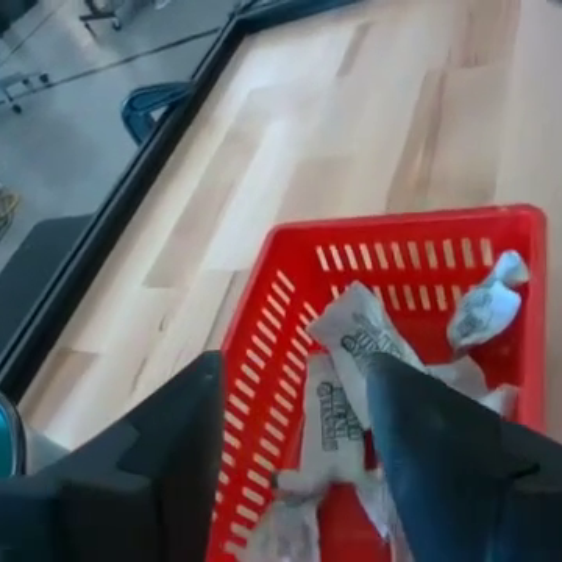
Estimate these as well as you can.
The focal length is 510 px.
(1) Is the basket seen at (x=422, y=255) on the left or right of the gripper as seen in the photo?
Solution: Hmm, right.
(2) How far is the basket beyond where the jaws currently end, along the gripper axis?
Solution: Roughly 10.6 centimetres ahead of the tips.
